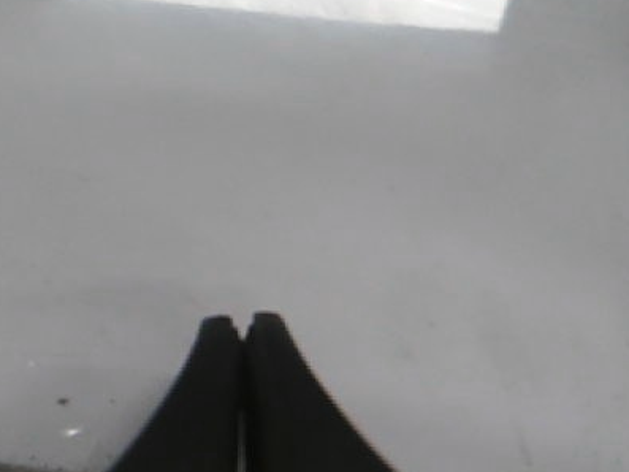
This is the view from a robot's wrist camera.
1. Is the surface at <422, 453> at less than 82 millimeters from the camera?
no
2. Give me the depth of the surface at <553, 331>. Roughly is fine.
about 197 millimeters
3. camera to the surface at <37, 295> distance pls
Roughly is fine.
about 180 millimeters
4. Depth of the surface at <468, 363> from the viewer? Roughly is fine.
about 196 millimeters
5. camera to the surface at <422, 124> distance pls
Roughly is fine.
about 192 millimeters
